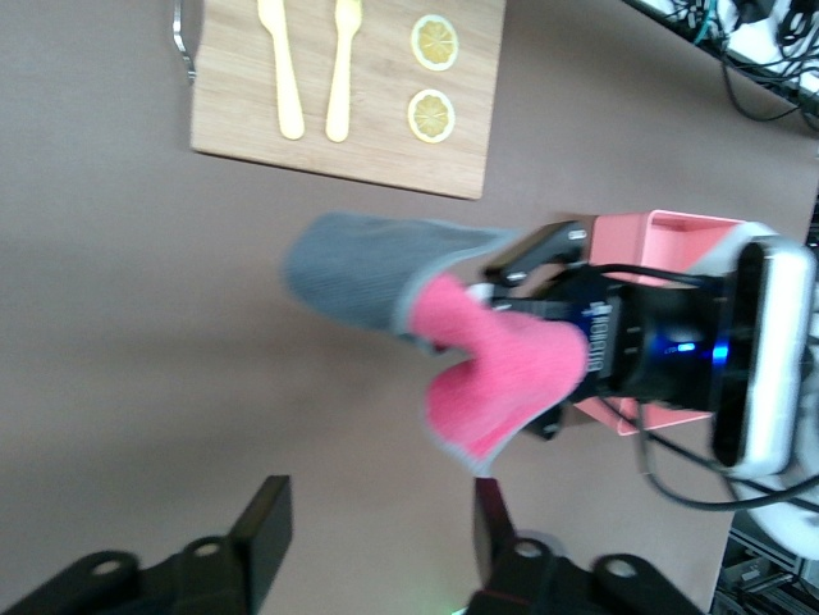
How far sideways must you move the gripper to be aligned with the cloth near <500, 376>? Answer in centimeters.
right by 4.9 centimeters

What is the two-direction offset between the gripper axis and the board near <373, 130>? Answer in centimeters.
left by 3.2 centimeters / up by 22.0 centimeters

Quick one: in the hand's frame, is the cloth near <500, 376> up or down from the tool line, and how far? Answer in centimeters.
up by 3.0 centimeters

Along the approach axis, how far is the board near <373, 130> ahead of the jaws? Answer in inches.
14.5 inches

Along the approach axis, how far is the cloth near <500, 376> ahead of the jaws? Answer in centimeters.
5.8 centimeters

